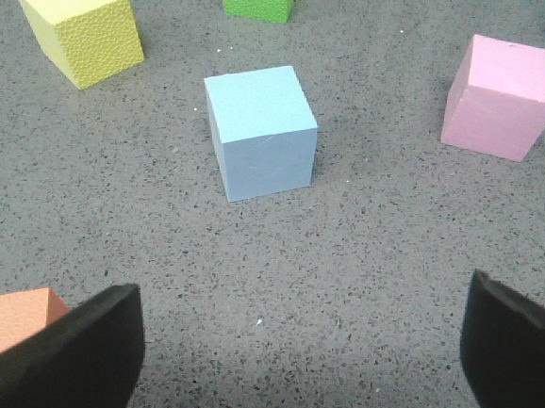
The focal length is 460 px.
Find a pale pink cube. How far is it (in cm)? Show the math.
Pixel: (503, 99)
Opposite edges: (491, 154), (518, 44)
Span in the image = √((518 - 491)² + (154 - 44)²) = 113 px
Real span ≈ 8.1 cm
Depth = focal length × real span / span in the image = 460 × 8.1 / 113 = 33.0 cm
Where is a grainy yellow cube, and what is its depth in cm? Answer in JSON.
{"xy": [89, 37], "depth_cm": 34.8}
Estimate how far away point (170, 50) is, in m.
0.407
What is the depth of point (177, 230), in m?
0.305
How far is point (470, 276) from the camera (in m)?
0.298
